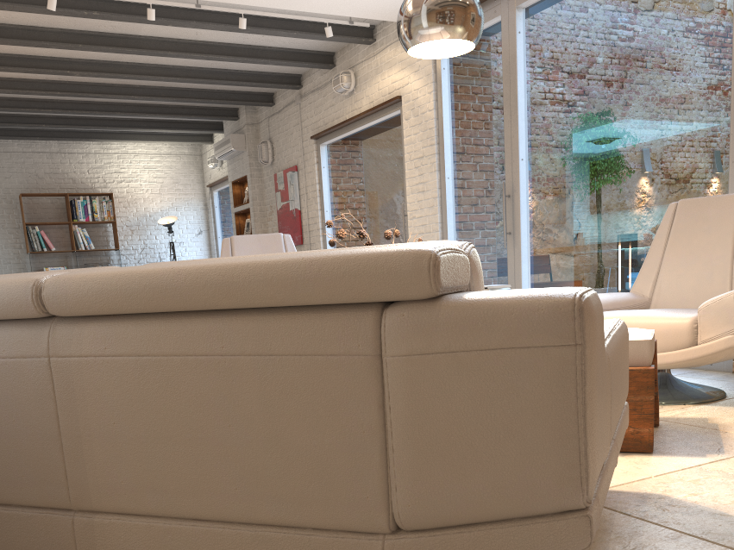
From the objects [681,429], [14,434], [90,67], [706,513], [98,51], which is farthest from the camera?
[90,67]

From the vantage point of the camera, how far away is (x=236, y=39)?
7952 mm

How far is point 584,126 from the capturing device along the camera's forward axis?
5494 millimetres

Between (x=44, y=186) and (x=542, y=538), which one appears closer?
(x=542, y=538)

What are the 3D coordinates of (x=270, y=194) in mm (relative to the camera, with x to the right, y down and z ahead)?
(-1308, -1058, 10570)

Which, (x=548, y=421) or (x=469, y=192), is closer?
(x=548, y=421)

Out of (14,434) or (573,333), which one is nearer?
(573,333)

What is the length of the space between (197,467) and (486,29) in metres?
5.57

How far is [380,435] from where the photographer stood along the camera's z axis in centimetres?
138

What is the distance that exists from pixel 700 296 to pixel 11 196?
1068 centimetres

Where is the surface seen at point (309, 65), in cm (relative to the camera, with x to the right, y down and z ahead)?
(-61, -216, 849)

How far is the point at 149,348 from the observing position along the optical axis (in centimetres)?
157

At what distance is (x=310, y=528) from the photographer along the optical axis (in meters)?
1.45

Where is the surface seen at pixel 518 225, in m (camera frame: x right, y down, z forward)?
(1.18, -0.37, 6.04)

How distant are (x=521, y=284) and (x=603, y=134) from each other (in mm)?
1274

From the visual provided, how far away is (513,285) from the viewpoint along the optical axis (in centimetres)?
611

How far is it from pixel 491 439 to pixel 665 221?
10.9 ft

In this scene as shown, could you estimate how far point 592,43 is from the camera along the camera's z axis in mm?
5419

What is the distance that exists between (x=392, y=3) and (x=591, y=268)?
2.85 meters

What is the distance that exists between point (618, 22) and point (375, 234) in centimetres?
356

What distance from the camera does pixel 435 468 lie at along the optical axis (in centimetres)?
133

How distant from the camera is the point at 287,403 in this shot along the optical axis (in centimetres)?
145

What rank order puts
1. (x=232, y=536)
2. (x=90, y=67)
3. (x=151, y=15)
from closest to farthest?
1. (x=232, y=536)
2. (x=151, y=15)
3. (x=90, y=67)
